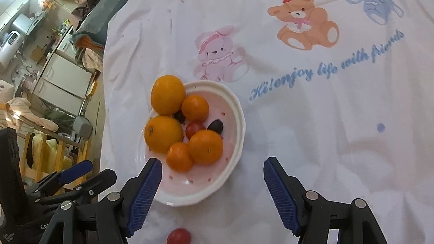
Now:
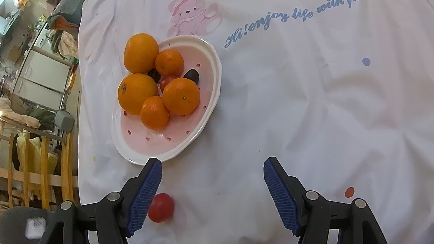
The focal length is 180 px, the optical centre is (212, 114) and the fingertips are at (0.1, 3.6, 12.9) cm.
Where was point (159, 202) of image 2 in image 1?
[178, 235]
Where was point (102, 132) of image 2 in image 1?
[125, 158]
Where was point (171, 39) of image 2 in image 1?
[198, 83]
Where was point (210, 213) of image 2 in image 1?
out of view
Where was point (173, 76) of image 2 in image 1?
[198, 123]
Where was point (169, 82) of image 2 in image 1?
[195, 133]
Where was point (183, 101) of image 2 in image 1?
[208, 153]
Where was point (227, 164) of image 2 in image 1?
[242, 213]
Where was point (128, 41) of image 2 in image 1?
[156, 82]
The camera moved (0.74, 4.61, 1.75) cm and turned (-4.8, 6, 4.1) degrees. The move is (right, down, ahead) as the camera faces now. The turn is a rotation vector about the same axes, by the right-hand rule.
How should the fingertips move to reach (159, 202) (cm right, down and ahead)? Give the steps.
Same point in image 1: (178, 235)
Lens distortion: too large to triangulate
Estimated depth ≈ 18.8 cm
Right of the camera ≈ -6.3 cm
Down from the camera ≈ 10.5 cm
Offset = (right, down, depth) − fingertips = (-6.3, 10.5, 18.8) − (0.1, 3.6, 12.9) = (-6.4, 6.9, 5.9) cm
Between the fingers? no
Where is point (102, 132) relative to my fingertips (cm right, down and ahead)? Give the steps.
Same point in image 1: (125, 158)
Lens distortion: too large to triangulate
Estimated depth ≈ 28.2 cm
Right of the camera ≈ -20.1 cm
Down from the camera ≈ 3.3 cm
Offset = (right, down, depth) − fingertips = (-20.1, 3.3, 28.2) − (0.1, 3.6, 12.9) = (-20.2, -0.3, 15.3) cm
Between the fingers? no
